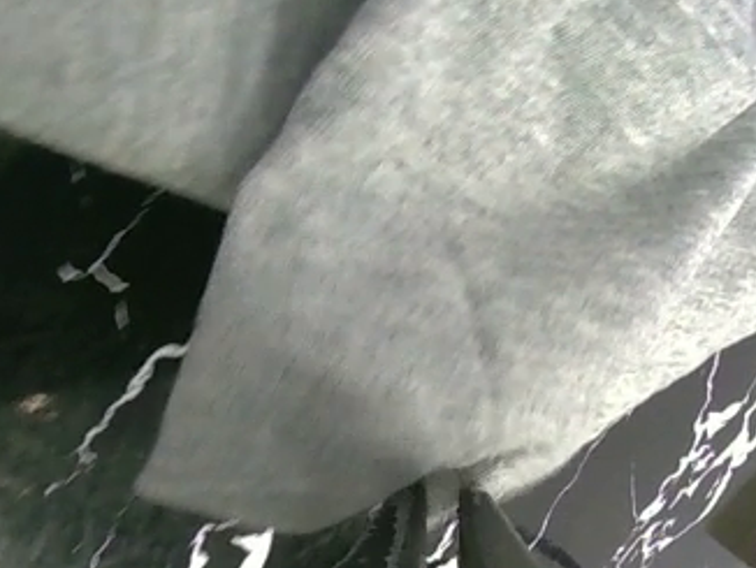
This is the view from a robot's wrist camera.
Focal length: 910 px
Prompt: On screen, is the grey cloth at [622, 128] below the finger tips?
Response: No.

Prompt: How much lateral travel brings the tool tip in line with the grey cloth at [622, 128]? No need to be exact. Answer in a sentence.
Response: The TCP must translate sideways to align with the grey cloth at [622, 128], by 3 cm right.

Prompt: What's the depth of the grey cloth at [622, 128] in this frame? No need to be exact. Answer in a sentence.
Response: The camera sees the grey cloth at [622, 128] at a depth of 13 cm.

